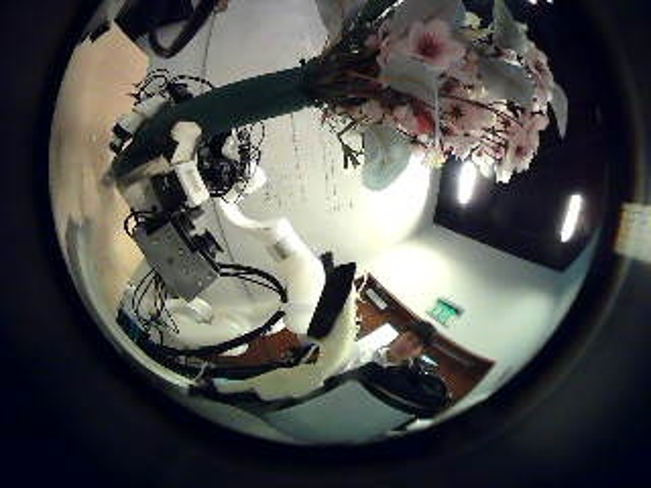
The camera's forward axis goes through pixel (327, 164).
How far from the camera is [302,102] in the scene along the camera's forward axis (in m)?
0.112

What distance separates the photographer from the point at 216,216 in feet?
2.949

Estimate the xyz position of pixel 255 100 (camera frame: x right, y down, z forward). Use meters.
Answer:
(-0.049, -0.044, 0.094)

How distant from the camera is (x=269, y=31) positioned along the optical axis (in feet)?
2.844

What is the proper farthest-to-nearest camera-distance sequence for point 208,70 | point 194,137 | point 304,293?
1. point 208,70
2. point 304,293
3. point 194,137

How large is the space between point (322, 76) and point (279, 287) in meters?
0.369

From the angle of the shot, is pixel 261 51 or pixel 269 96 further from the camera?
pixel 261 51

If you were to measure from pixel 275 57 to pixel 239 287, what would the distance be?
1.917 m

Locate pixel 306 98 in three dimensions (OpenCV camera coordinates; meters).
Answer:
(-0.016, -0.050, 0.110)

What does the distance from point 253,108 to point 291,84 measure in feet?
0.106

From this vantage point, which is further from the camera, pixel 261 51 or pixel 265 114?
pixel 261 51

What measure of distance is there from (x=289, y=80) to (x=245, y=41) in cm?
121.9

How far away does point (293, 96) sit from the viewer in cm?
10.5

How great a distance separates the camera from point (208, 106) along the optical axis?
0.083 m

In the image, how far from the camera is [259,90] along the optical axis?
92 mm

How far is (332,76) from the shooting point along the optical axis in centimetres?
10.1

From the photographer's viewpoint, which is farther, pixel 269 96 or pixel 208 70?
pixel 208 70

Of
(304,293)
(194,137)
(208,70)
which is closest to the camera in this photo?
(194,137)

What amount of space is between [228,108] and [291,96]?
0.045 meters

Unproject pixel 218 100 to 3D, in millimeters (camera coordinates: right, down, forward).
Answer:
(-73, -43, 85)

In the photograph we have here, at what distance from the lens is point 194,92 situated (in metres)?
0.732

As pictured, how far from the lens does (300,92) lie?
0.105 meters

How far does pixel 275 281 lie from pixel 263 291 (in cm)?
137.1
